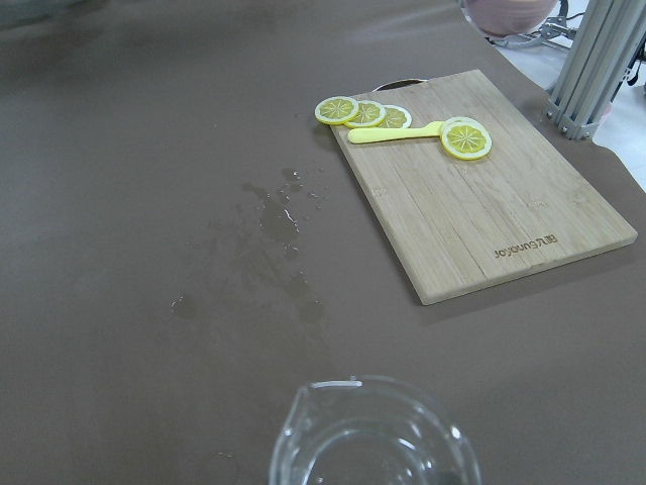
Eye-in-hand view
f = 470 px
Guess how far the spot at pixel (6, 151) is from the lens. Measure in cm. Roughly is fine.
It's about 61 cm away.
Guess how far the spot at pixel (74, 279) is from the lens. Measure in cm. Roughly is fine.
It's about 48 cm away.
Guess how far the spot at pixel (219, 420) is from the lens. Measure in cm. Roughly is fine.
It's about 38 cm away.
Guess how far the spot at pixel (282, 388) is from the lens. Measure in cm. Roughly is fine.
It's about 40 cm away.
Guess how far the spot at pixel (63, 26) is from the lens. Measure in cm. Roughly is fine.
It's about 83 cm away.
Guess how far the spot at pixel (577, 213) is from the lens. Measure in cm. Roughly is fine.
It's about 50 cm away.
